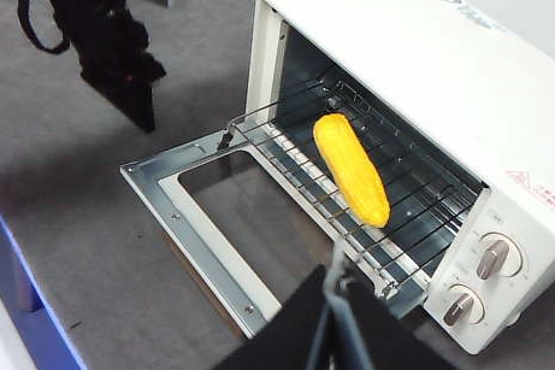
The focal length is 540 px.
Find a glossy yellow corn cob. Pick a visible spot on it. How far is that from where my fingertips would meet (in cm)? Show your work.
Where the fingertips would meet: at (334, 277), depth ≈ 13.4 cm
Glossy yellow corn cob: at (355, 175), depth ≈ 50.6 cm
Forward = object depth − fingertip depth = 50.6 − 13.4 = 37.2 cm
Right of the fingertips ≈ 2.0 cm
Down from the fingertips ≈ -2.4 cm
Distance = √(forward² + right² + down²) = √(37.2² + 2.0² + (-2.4)²) = 37.3 cm
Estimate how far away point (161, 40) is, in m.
0.772
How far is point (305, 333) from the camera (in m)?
0.094
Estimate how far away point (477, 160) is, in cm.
41.8
